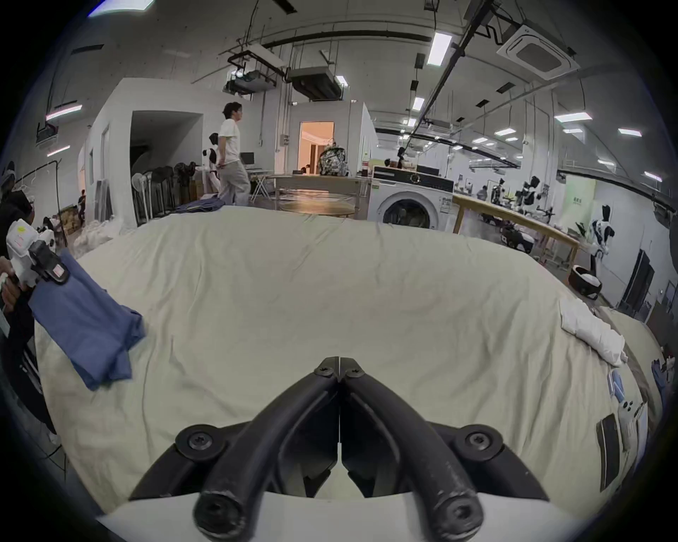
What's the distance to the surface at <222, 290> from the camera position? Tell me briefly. Around 35 centimeters.
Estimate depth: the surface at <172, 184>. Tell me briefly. Depth: 331 centimeters.
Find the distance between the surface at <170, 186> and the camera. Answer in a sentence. Its depth is about 330 centimeters.
